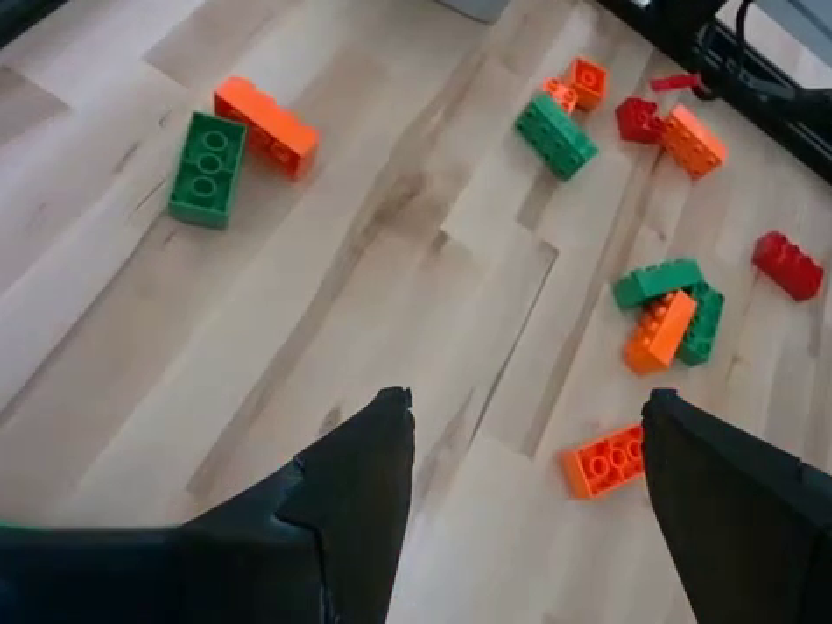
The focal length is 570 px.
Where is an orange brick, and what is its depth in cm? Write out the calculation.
Position in the image: (603, 465)
Opposite edges: (598, 439), (616, 485)
Apparent size = √((616 - 598)² + (485 - 439)²) = 49 px
Real size ≈ 3.2 cm
Depth = focal length × real size / apparent size = 570 × 3.2 / 49 = 37.2 cm
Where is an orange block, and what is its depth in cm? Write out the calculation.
Position in the image: (284, 139)
Opposite edges: (249, 148), (279, 107)
Apparent size = √((279 - 249)² + (148 - 107)²) = 51 px
Real size ≈ 3.3 cm
Depth = focal length × real size / apparent size = 570 × 3.3 / 51 = 36.9 cm
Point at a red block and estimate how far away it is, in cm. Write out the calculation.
Position in the image: (782, 262)
Opposite edges: (758, 240), (817, 291)
Apparent size = √((817 - 758)² + (291 - 240)²) = 78 px
Real size ≈ 7.0 cm
Depth = focal length × real size / apparent size = 570 × 7.0 / 78 = 51.2 cm
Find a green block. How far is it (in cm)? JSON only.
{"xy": [202, 195], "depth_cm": 32.6}
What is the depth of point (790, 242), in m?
0.52
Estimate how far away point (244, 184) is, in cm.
35.9
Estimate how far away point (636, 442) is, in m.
0.39
